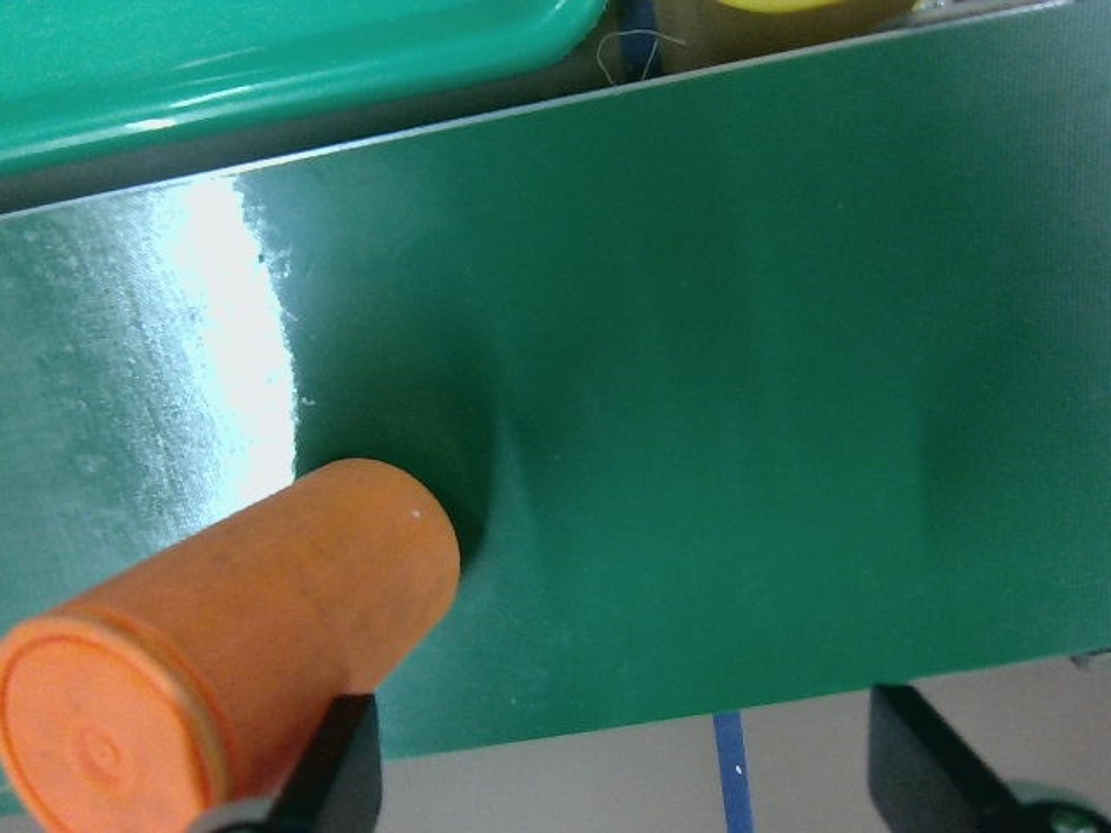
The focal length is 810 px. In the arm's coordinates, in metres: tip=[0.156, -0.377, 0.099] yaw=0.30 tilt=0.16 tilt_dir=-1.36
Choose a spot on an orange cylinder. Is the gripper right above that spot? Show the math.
Orange cylinder: pixel (262, 627)
Going straight down, the gripper lands at: (610, 616)
Error right in the picture ≈ -0.058 m
Error up in the picture ≈ 0.033 m
Picture right, in the arm's axes = (cos(yaw), sin(yaw)) = (cos(0.30), sin(0.30)) = (0.955, 0.296)
Picture up, in the arm's axes = (-sin(yaw), cos(yaw)) = (-0.296, 0.955)
Move = error right × picture right + error up × picture up = -0.058 × (0.955, 0.296) + 0.033 × (-0.296, 0.955) = (-0.065, 0.014) m
Goal = tip + move = (0.156, -0.377) + (-0.065, 0.014) = (0.091, -0.363) m
Length of the move = √((-0.065)² + 0.014²) = 0.066 m
Lined up (within 0.02 m)? 0.066 ≥ 0.02, so no
